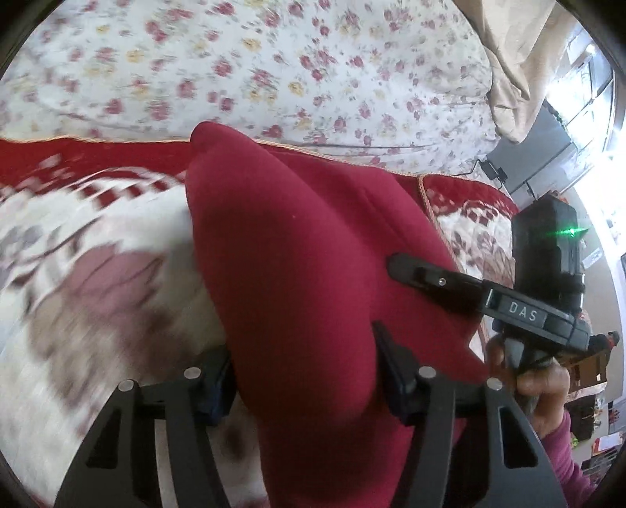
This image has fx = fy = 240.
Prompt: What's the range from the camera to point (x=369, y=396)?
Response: Somewhere near 0.080 m.

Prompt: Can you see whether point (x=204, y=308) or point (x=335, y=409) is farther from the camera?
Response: Point (x=204, y=308) is the farther one.

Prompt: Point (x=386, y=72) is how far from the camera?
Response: Roughly 0.355 m from the viewpoint.

